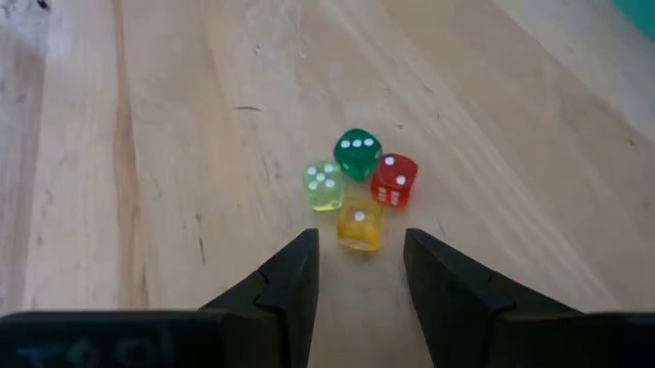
Are you pointing at the die at (358, 148) closely enough that the miss is under 1 centimetre?
no

If the hand keeps moving straight where it points, how far until the fingertips are level with the die at (358, 148) (cm)?
2.0 centimetres ahead.

